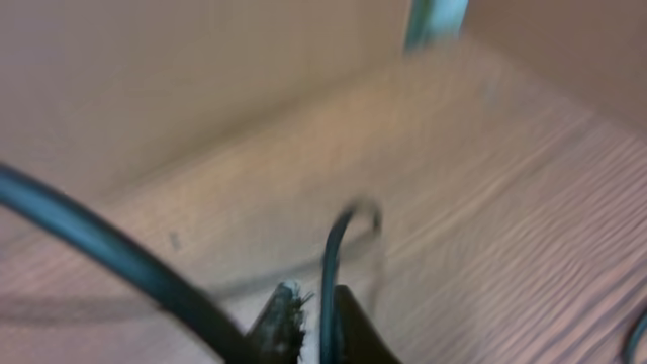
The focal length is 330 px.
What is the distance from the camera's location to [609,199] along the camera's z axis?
0.245 meters

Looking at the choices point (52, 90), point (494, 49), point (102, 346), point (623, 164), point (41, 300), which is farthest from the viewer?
point (494, 49)

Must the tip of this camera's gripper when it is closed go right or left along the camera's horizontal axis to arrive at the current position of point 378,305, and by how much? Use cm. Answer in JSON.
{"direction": "right", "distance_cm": 3.8}

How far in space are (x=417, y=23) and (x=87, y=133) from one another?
30.9cm

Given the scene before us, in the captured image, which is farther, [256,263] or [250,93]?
[250,93]

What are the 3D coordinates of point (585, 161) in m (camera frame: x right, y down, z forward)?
(0.217, -0.016, 0.266)

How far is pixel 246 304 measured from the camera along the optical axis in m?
0.220

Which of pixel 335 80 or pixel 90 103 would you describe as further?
pixel 335 80

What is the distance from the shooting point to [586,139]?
0.279 m

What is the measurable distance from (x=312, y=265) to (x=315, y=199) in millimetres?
55

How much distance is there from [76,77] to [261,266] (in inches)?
6.44

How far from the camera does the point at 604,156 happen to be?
0.877ft

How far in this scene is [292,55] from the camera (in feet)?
0.861

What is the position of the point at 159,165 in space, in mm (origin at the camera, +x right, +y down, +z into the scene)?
(-128, -12, 259)

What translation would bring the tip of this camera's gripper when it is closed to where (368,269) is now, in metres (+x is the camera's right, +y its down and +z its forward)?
(0.033, 0.027, 0.134)

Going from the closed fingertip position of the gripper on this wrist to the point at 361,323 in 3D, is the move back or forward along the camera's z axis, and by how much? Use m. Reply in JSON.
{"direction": "back", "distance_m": 0.025}

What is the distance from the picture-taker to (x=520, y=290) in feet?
0.697

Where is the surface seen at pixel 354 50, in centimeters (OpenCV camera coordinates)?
(3.0, -11.8, 29.7)

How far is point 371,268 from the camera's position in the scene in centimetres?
22.9

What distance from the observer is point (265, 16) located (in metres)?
0.229

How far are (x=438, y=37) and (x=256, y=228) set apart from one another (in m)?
0.294

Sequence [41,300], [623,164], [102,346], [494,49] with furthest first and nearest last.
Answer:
[494,49] > [623,164] > [41,300] > [102,346]

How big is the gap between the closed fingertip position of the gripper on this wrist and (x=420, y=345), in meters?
0.137

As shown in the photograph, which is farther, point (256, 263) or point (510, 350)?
point (256, 263)

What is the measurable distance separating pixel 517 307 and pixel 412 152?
139mm

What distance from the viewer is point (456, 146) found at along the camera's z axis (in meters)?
0.286

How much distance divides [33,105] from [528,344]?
320 mm
